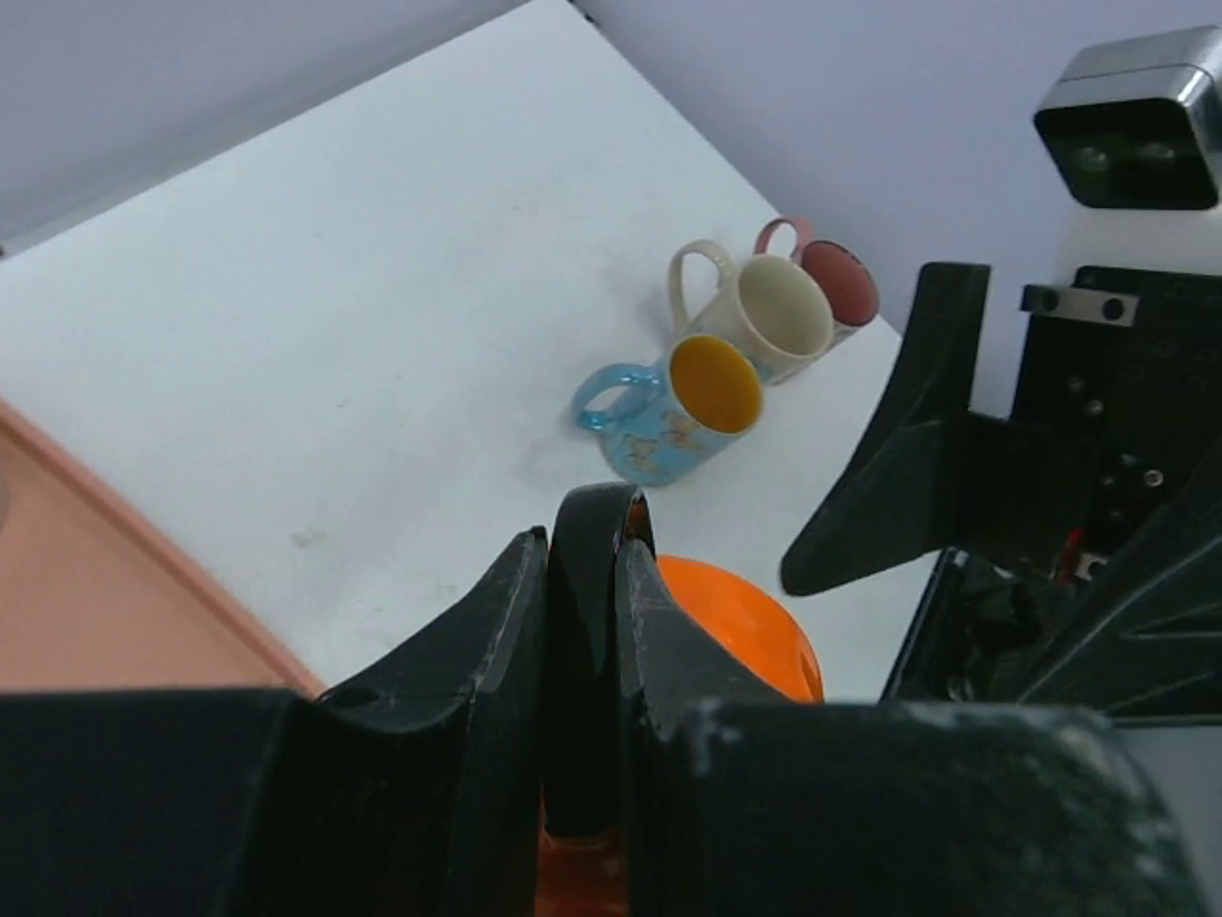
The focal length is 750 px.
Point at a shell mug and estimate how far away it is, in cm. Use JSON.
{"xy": [684, 405], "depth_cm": 57.4}
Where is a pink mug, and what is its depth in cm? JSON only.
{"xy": [829, 262], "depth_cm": 68.0}
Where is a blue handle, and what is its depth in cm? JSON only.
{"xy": [621, 373], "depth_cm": 53.7}
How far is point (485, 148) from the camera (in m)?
0.684
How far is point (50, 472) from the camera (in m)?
0.427
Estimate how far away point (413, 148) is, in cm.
64.6
